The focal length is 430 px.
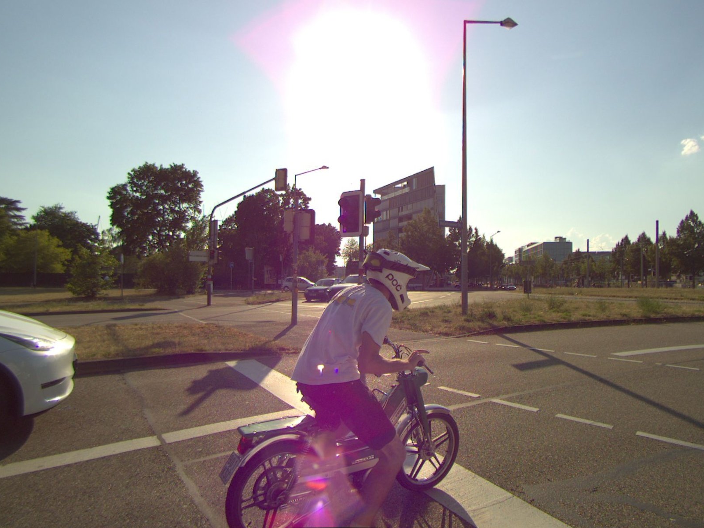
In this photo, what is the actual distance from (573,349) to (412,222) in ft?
215

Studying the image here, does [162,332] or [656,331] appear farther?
[656,331]

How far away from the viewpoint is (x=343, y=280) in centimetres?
253

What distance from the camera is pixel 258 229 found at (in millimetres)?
66495

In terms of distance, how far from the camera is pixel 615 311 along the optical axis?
14.2 meters

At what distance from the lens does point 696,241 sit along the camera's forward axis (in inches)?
3216

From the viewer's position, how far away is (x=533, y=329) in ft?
36.3

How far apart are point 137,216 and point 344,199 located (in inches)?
2744

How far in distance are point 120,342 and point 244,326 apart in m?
3.08

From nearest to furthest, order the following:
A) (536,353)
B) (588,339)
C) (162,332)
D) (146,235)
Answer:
(536,353), (162,332), (588,339), (146,235)

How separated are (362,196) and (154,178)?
216 feet

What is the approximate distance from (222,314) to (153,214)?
196ft

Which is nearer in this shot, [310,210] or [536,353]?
[536,353]

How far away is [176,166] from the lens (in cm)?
7039

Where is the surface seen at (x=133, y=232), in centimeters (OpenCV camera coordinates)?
(-3833, -522, 7475)

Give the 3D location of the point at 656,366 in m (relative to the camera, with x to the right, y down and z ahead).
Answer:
(4.75, 1.54, 6.92)

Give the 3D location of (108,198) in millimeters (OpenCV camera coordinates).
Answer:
(-40215, -10358, 70044)

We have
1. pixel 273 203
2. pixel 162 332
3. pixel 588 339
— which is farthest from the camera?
pixel 273 203

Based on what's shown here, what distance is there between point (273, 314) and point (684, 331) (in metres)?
11.6

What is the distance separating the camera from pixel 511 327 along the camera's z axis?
11.4 metres

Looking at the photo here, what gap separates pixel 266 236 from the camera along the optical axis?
232 ft

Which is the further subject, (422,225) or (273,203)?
(422,225)

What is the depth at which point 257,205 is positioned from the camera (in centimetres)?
6672
